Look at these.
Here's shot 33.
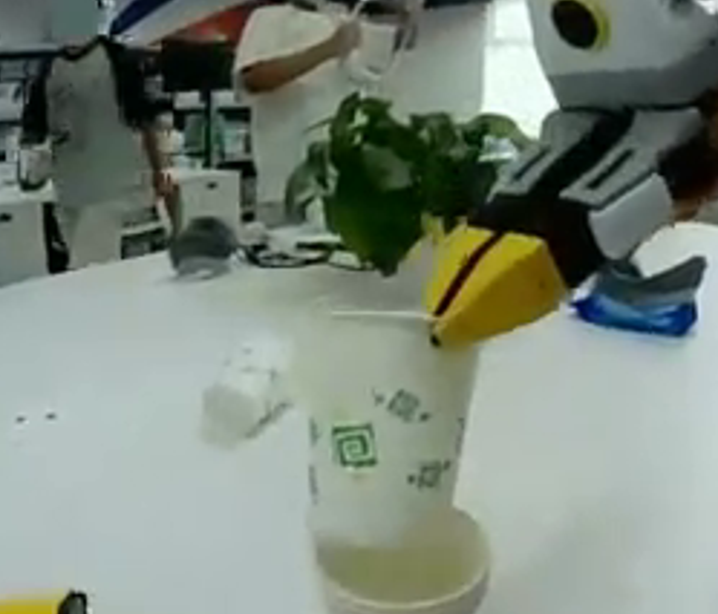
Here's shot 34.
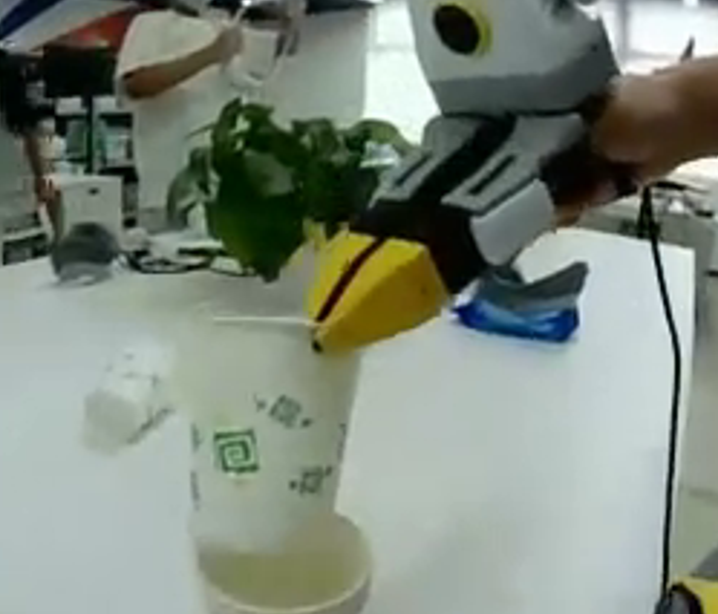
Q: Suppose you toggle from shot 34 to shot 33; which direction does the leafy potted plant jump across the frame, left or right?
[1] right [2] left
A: [1] right
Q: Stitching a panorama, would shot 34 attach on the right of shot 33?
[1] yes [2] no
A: [1] yes
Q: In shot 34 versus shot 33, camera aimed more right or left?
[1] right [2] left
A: [1] right
